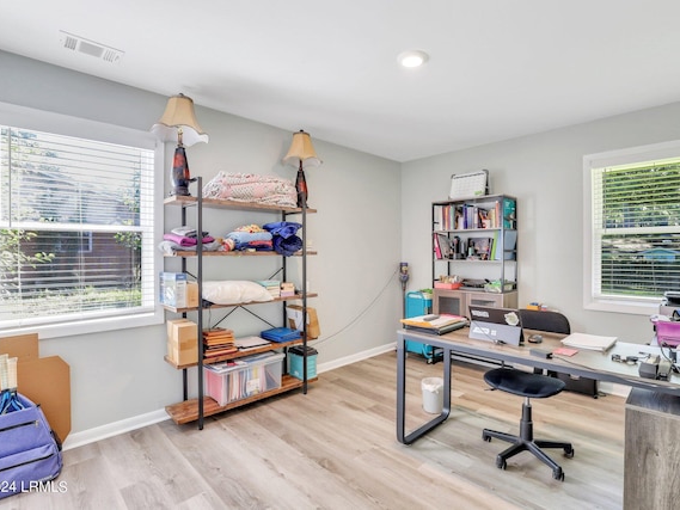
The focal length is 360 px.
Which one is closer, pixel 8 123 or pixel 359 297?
pixel 8 123

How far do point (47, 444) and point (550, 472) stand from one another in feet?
9.85

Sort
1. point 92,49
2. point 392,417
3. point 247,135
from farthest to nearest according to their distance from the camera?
point 247,135
point 392,417
point 92,49

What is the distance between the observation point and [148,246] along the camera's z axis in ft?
9.50

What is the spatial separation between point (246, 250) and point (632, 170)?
11.6 feet

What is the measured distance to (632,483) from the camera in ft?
3.77

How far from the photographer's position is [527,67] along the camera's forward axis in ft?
7.90

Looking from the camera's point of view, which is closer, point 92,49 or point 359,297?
point 92,49

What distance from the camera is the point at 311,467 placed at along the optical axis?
2217 millimetres

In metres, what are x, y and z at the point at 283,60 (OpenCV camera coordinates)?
(-0.37, -1.29, 2.40)

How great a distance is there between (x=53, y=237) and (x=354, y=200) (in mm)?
2859

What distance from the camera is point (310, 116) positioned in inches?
132

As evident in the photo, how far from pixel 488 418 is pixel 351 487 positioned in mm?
1343

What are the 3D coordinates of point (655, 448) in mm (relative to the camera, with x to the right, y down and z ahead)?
(1015, 622, 1108)

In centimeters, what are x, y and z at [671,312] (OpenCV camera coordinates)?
(223, 39, 232)

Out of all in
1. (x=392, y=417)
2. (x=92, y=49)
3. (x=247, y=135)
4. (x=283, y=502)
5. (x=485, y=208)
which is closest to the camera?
(x=283, y=502)

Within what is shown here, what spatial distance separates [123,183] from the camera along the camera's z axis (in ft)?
9.21

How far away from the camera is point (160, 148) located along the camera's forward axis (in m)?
2.93

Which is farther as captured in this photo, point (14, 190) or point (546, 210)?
point (546, 210)

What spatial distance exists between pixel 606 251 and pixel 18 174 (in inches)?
187

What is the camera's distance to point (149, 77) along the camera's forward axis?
2.66 m

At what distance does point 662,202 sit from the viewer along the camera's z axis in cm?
302

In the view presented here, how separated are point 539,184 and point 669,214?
111 centimetres
